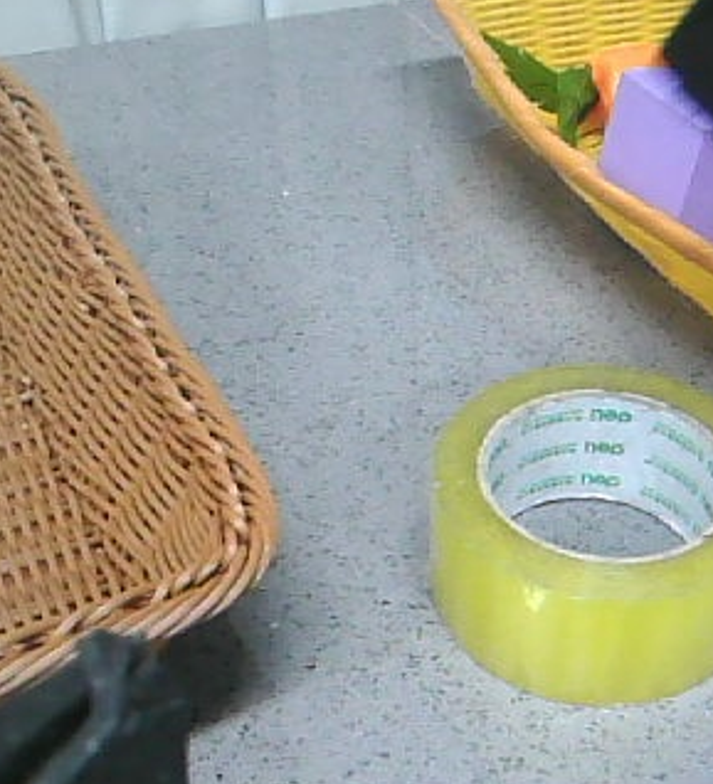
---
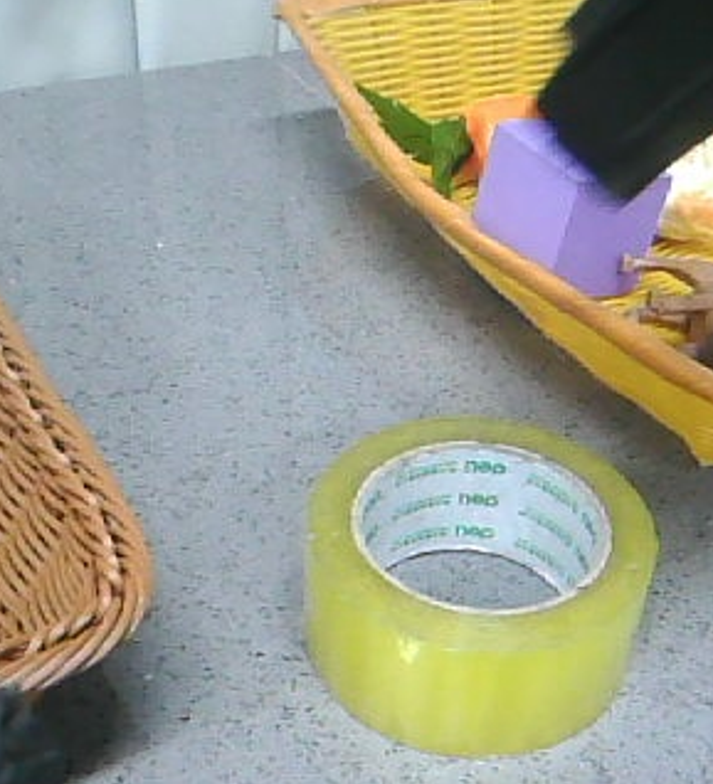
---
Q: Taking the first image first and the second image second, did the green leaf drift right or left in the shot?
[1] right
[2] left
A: [2]
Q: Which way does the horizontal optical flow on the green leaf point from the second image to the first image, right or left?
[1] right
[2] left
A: [1]
